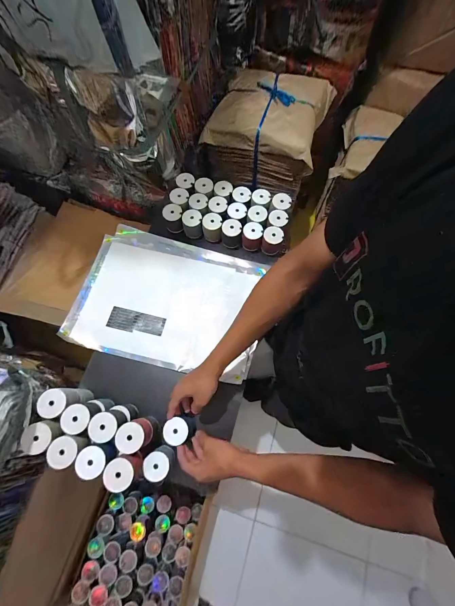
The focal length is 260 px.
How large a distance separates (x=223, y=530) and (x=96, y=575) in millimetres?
639

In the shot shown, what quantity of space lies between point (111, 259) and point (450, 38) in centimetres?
139.6

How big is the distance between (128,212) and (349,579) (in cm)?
192.1

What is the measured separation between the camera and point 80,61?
516 millimetres

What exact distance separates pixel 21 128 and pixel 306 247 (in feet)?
2.988

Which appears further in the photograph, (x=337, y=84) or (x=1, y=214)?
(x=337, y=84)

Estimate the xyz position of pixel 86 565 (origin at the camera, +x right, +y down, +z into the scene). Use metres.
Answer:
(-0.474, 0.880, 0.879)

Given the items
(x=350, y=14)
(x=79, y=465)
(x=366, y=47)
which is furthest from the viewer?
(x=366, y=47)

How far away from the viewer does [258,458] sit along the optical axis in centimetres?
45.3

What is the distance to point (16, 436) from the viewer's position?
50.3 centimetres

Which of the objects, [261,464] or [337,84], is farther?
[337,84]

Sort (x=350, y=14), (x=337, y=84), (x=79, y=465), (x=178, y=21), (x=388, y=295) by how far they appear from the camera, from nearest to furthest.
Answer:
(x=388, y=295) → (x=79, y=465) → (x=178, y=21) → (x=350, y=14) → (x=337, y=84)

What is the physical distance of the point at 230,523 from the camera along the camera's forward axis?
1324 millimetres

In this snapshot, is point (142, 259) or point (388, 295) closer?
point (388, 295)

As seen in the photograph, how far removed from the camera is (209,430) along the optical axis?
0.621 m

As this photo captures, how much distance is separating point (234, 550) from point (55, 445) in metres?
1.245

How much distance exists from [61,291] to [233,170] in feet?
2.473

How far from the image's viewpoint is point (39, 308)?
80.7 cm

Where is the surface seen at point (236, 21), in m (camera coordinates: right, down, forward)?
(0.034, -1.059, 0.985)

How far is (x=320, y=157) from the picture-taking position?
4.697ft

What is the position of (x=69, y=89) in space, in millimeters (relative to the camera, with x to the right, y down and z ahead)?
(-360, -487, 596)

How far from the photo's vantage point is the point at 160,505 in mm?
1047

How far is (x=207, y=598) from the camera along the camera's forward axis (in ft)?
3.657
